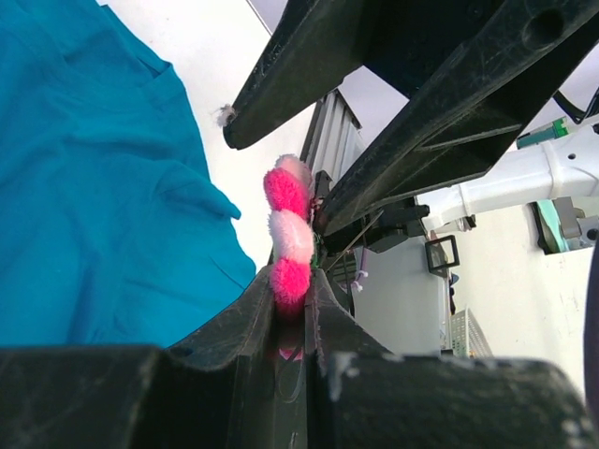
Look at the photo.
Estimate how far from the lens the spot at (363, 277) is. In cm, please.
62.6 centimetres

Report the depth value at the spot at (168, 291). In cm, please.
33.1 centimetres

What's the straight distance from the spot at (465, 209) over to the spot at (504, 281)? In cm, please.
233.7 centimetres

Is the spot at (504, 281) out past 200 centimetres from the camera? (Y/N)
Y

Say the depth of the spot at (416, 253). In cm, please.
88.6 centimetres

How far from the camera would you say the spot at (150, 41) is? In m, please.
0.392 metres

